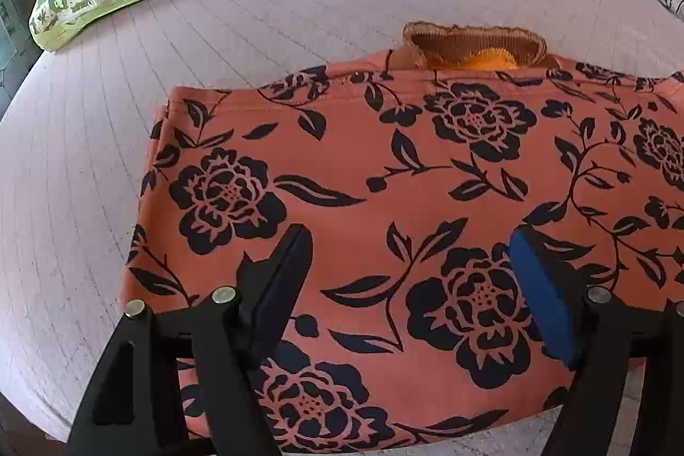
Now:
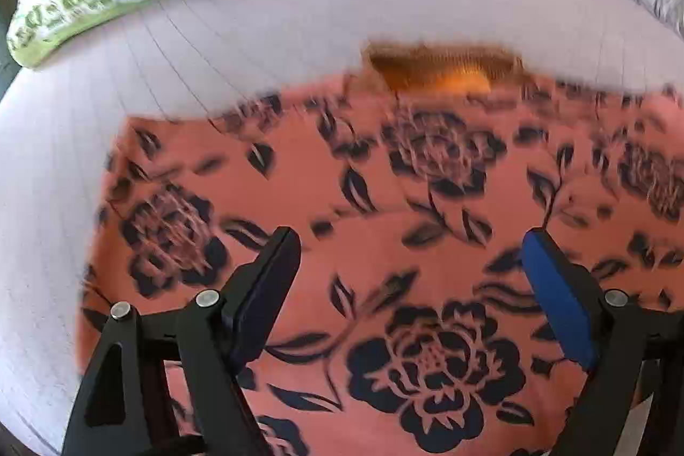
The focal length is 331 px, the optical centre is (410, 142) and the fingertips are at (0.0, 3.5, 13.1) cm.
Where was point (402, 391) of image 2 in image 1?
[458, 328]
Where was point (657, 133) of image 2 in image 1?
[669, 113]
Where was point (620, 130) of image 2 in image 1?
[635, 108]
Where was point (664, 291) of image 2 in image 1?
[678, 249]
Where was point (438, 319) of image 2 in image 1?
[489, 259]
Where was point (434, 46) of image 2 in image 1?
[465, 27]
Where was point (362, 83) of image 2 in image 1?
[402, 58]
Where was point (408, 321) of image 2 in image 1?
[462, 263]
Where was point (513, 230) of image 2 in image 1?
[545, 188]
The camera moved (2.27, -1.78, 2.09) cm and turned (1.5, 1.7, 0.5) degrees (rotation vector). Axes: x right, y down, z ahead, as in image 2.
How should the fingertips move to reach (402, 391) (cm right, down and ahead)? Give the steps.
Same point in image 1: (458, 328)
Lens distortion: too large to triangulate
Depth by eye ≈ 11.0 cm
Right of the camera ≈ -0.3 cm
Down from the camera ≈ 10.4 cm
Offset = (right, down, depth) − fingertips = (-0.3, 10.4, 11.0) − (0.0, 3.5, 13.1) = (-0.3, 6.9, -2.1) cm
If I closed now, would that point be between the fingertips? no
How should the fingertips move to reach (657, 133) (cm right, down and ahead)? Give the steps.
Same point in image 1: (669, 113)
Lens distortion: too large to triangulate
Depth by eye ≈ 23.9 cm
Right of the camera ≈ 22.6 cm
Down from the camera ≈ -0.8 cm
Offset = (right, down, depth) − fingertips = (22.6, -0.8, 23.9) − (0.0, 3.5, 13.1) = (22.6, -4.3, 10.8) cm
If I closed now, would that point be between the fingertips? no
